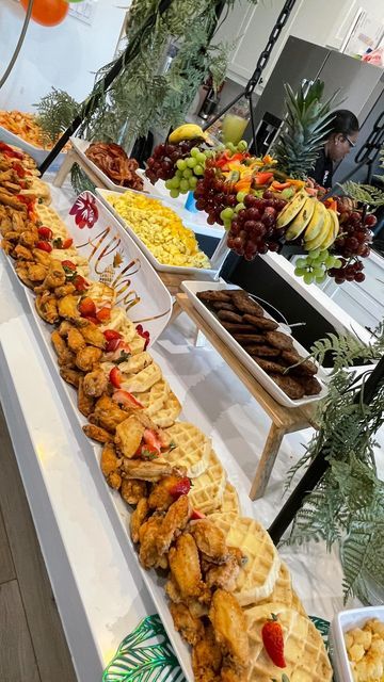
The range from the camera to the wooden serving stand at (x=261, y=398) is 1.3 m.
